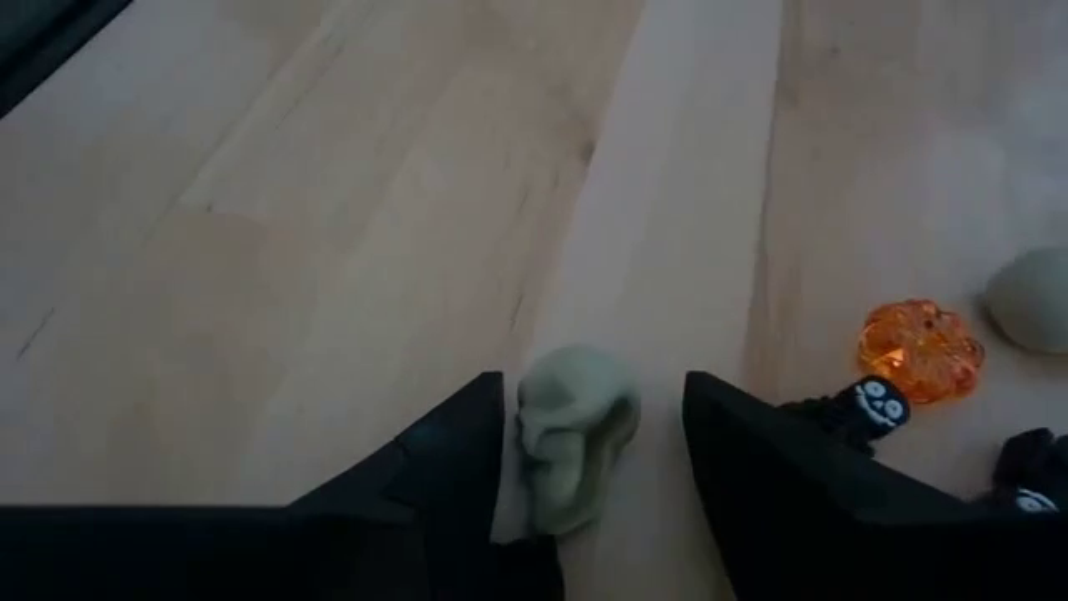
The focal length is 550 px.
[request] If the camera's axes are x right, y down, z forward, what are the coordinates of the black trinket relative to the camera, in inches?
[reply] (2.3, 0.7, 3.8)
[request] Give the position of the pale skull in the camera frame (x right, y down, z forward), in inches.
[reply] (0.3, 0.9, 3.8)
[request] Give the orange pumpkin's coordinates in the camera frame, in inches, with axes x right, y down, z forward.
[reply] (3.0, 0.3, 4.2)
